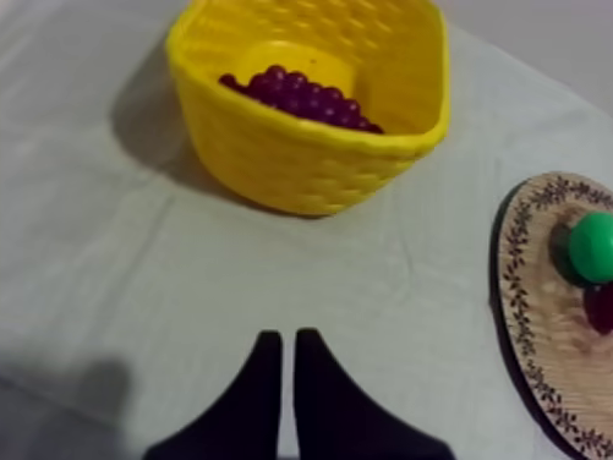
Q: Camera-to-point x=406, y=174 range, in m?
A: 0.416
Q: I want to know how far the yellow basket at x=307, y=165 is from the camera. Measure in m.
A: 0.302
Q: camera to point x=607, y=130 longer than camera to point x=433, y=270? (Y/N)
A: Y
Q: So how far away from us is point x=267, y=257 in this picture, in m?
A: 0.345
Q: How far is point x=584, y=398 from where the picture was taken, in m?
A: 0.337
Q: What's the z-distance of point x=42, y=289 from the camera, in m?
A: 0.292
Q: How far are point x=584, y=398 and the yellow basket at x=307, y=165 from each other, in m?
A: 0.304
Q: From where this photo was taken, how far away is point x=515, y=115, in m?
A: 0.505
